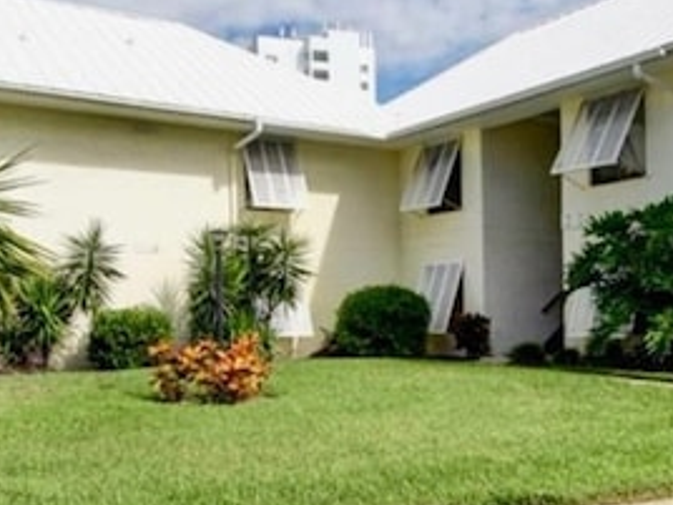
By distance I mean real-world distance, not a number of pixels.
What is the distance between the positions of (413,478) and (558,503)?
989 mm

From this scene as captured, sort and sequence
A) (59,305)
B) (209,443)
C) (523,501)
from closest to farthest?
1. (523,501)
2. (209,443)
3. (59,305)

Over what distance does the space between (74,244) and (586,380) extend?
8.79 m

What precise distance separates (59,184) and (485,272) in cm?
847

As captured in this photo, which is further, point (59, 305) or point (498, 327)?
point (498, 327)

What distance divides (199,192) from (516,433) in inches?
379

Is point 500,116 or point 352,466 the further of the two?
point 500,116

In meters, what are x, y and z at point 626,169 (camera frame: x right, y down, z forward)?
(5.02, -1.45, 13.84)

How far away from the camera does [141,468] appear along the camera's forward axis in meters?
5.99

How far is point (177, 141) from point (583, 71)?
297 inches

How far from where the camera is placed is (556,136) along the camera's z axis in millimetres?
17500

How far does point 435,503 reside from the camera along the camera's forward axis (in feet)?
16.3

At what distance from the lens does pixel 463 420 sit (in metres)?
7.97

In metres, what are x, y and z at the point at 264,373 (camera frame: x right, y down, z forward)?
(-0.93, 1.53, 9.91)

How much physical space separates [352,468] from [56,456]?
8.41 ft

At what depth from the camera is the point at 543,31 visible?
18.2m

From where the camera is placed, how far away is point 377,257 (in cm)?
1791

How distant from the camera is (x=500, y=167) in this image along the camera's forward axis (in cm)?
1639

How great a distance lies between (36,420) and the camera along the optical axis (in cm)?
814

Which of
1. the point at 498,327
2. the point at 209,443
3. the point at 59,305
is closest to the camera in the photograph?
the point at 209,443

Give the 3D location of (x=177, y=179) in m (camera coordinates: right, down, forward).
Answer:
(-3.14, -1.43, 15.11)

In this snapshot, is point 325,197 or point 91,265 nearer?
point 91,265

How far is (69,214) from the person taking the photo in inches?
546
